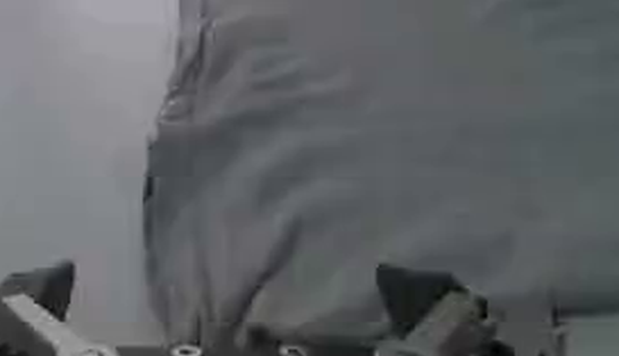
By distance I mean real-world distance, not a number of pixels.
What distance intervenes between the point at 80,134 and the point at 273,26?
14.8 cm

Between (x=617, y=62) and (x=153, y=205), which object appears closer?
(x=153, y=205)

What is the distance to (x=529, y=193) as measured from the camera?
31.8 centimetres

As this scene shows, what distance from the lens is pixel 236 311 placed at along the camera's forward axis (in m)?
0.263

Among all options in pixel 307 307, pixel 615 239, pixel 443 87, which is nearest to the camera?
pixel 307 307

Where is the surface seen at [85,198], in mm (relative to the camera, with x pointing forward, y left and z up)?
(313, 96, -9)

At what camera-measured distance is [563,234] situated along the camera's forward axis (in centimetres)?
29.6

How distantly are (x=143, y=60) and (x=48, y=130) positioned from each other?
8.2 centimetres

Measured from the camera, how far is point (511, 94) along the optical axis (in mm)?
382

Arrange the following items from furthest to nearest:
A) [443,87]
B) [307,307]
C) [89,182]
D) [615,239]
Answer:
[443,87] > [89,182] > [615,239] > [307,307]

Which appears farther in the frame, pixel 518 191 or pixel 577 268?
pixel 518 191

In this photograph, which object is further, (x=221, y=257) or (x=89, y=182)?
(x=89, y=182)

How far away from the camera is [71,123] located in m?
0.362

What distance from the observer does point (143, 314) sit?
0.262 metres

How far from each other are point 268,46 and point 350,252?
0.174 metres

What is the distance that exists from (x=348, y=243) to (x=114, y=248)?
0.090m

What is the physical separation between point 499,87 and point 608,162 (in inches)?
2.80

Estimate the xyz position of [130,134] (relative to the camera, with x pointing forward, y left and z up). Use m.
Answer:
(0.352, 0.086, 0.020)

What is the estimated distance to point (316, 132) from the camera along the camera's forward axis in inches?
13.92

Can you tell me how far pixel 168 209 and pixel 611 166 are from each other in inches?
7.20

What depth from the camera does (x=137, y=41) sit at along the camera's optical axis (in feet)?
1.427

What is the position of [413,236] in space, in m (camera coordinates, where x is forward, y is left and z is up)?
(0.296, -0.038, -0.021)

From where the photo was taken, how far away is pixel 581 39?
0.429 metres
